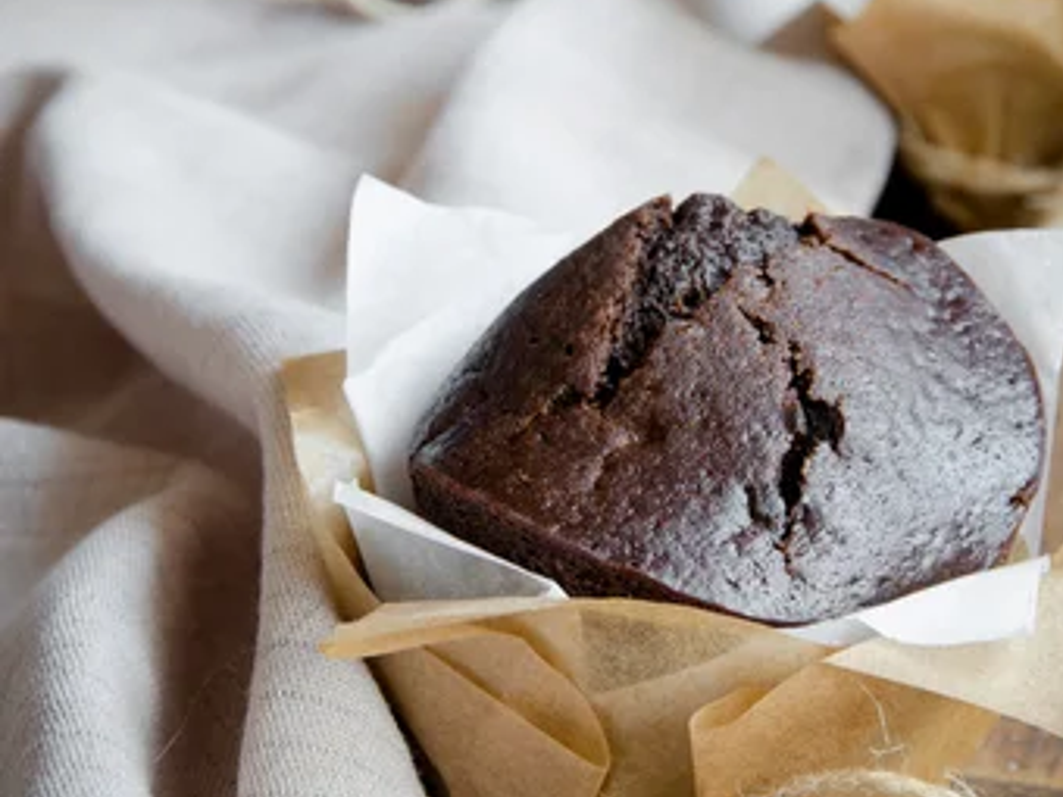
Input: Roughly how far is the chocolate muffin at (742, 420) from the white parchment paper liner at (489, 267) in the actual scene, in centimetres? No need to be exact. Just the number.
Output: 5
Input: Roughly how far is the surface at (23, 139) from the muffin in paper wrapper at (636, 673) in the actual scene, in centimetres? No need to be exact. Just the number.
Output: 18
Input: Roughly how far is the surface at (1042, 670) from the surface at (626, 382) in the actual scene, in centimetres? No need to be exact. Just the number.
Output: 6
